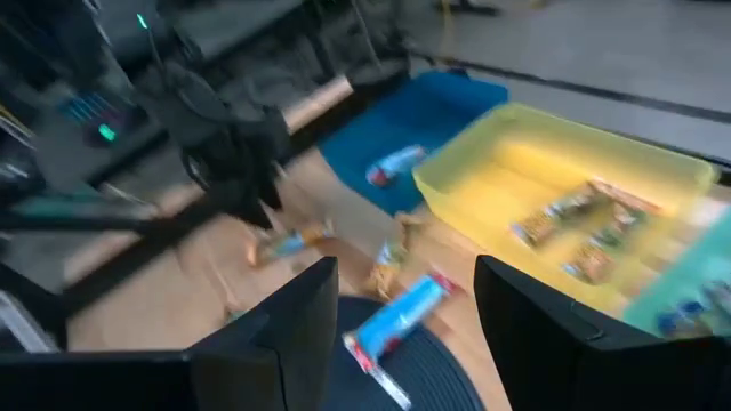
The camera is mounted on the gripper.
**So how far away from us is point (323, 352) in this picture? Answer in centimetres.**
The camera is 8.4 cm from point (323, 352).

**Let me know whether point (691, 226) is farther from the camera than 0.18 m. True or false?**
true

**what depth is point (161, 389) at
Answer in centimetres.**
I'd say 3.4 cm.

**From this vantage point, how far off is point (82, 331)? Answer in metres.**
It's 0.564 m away.

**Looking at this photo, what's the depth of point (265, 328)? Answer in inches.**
Roughly 2.5 in from the viewpoint.

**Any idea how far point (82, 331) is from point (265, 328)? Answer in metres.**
Looks like 0.682 m.

